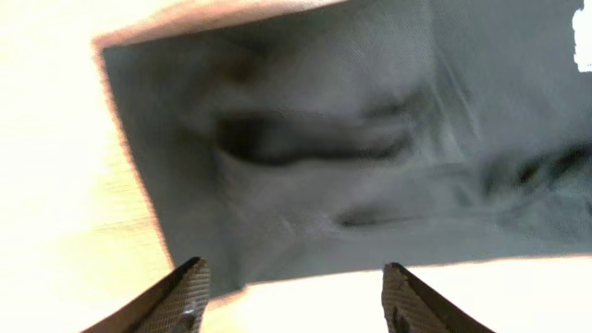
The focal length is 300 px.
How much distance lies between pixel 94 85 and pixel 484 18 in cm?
21.6

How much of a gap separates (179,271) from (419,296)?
0.061 meters

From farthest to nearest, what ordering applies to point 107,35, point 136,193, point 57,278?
1. point 57,278
2. point 136,193
3. point 107,35

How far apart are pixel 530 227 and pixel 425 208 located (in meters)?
0.087

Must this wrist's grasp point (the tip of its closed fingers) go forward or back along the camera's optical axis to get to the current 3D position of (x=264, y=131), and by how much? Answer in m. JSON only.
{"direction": "forward", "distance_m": 0.087}

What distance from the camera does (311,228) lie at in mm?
214

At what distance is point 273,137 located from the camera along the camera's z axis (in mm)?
184

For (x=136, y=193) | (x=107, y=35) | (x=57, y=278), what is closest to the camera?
(x=107, y=35)

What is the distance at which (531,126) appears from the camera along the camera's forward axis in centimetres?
18.9

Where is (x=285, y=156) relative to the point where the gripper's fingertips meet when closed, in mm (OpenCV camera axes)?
(-6, -40, 94)

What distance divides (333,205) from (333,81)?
8.3 cm

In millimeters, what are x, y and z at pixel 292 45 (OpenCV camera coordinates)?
(-2, -66, 162)

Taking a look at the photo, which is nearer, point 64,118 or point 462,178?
point 64,118

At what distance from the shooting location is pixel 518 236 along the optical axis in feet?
0.747

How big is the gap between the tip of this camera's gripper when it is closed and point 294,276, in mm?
146

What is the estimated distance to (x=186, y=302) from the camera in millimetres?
78

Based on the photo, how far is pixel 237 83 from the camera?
16.9 cm

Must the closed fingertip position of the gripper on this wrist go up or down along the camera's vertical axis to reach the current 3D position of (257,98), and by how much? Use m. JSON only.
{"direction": "up", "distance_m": 0.073}

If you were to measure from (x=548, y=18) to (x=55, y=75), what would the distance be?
0.888ft

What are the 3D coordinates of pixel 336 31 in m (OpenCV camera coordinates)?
(0.021, -0.072, 0.160)

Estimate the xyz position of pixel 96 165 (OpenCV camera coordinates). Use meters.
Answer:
(-0.124, -0.001, 0.184)

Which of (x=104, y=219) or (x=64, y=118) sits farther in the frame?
(x=104, y=219)

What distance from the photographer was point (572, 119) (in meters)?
0.189

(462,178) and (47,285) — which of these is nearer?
(462,178)

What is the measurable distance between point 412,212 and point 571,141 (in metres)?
0.112

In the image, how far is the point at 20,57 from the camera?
0.157m

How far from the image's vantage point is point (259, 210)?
0.206m
